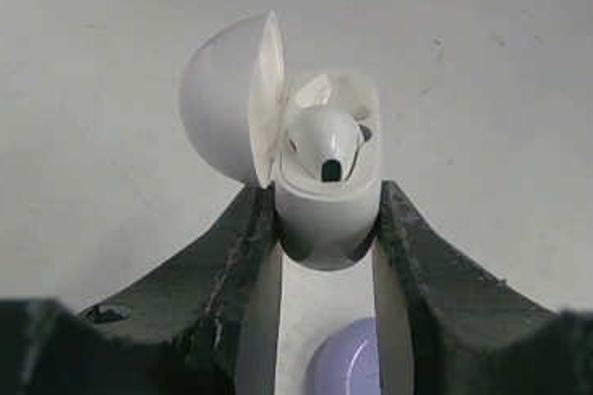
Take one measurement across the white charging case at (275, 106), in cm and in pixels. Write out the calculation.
Real size ~ 4.6 cm
Opposite edges: (214, 37), (375, 219)
Apparent size = sqrt((375 - 214)**2 + (219 - 37)**2) = 243 px
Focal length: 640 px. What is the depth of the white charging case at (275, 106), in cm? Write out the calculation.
Distance from the camera = focal length * real size / apparent size = 640 * 4.6 / 243 = 12.1 cm
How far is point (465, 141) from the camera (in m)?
0.319
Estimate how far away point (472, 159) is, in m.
0.314
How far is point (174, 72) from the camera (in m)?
0.279
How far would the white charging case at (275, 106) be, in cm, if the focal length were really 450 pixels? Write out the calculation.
Distance from the camera = focal length * real size / apparent size = 450 * 4.6 / 243 = 8.5 cm
